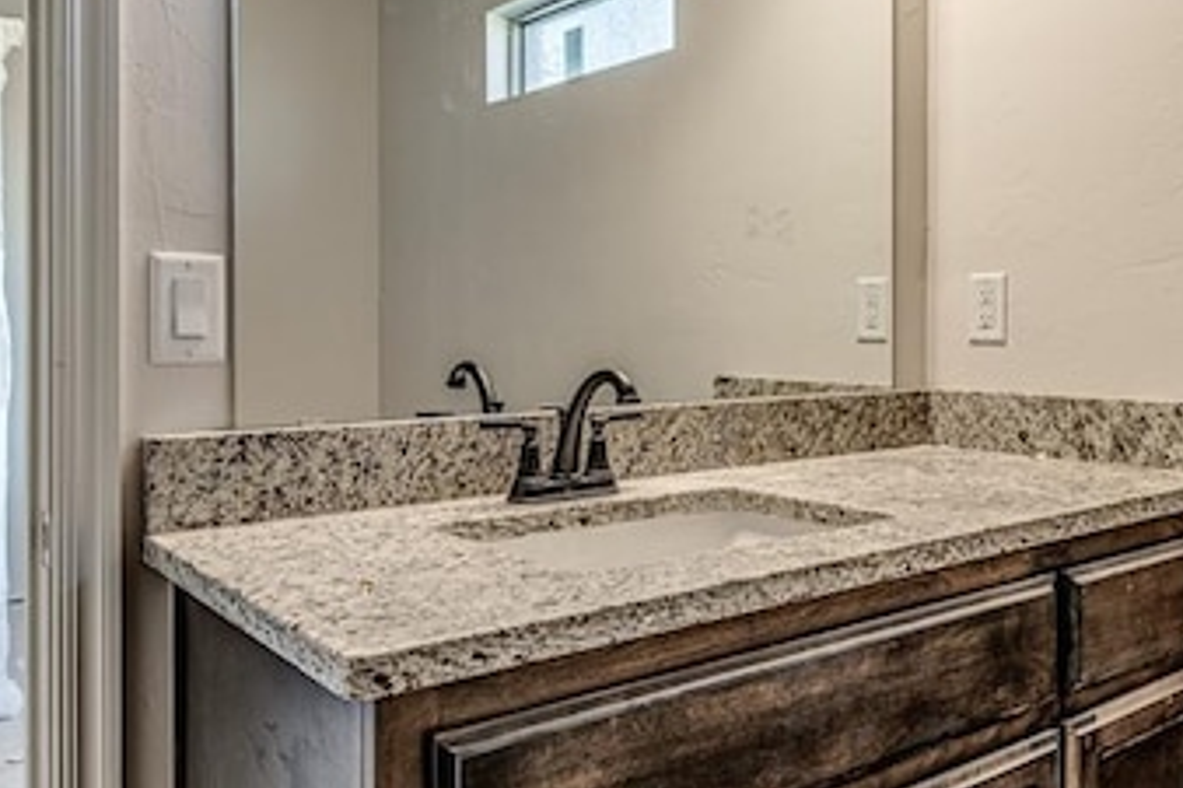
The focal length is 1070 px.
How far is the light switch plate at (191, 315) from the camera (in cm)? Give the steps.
Edges: (186, 252), (186, 367)
True size ≈ 12.6 cm
Apparent size = 367 − 252 = 115 px
Distance from the camera = focal length × true size ÷ apparent size = 1070 × 12.6 ÷ 115 = 117.2 cm
